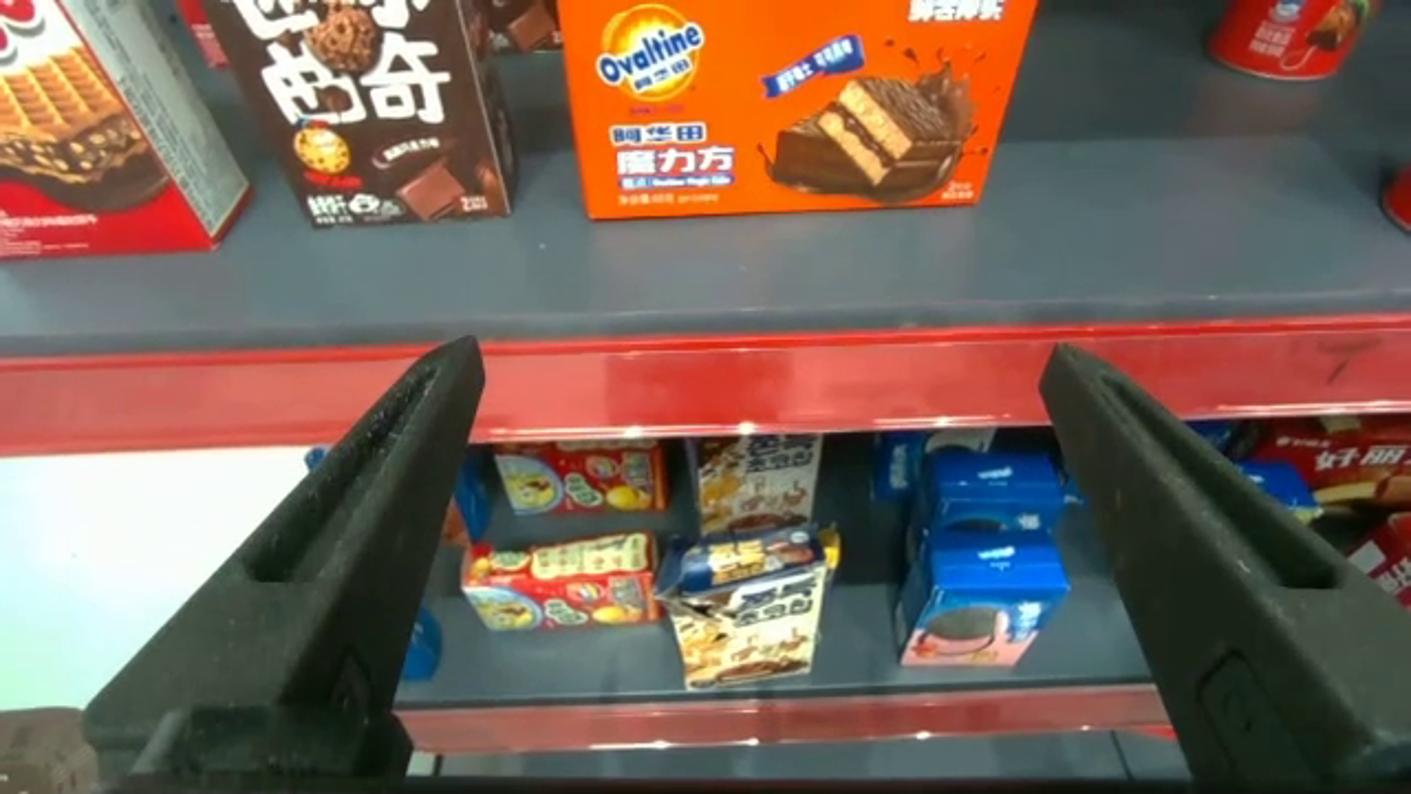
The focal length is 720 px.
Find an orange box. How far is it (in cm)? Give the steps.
Pixel: (781, 106)
Endpoints: (572, 109), (1004, 109)
Apparent size = 1004 - 572 = 432 px
Physical size ≈ 17.0 cm
Depth = focal length × physical size / apparent size = 720 × 17.0 / 432 = 28.3 cm
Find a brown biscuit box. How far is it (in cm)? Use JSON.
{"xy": [364, 76], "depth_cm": 26.8}
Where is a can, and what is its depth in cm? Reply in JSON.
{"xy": [1282, 40], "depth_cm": 38.0}
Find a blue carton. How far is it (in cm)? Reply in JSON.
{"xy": [986, 581], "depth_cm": 51.1}
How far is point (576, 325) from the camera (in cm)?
27.7
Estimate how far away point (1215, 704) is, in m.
0.081
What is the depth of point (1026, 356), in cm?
27.7
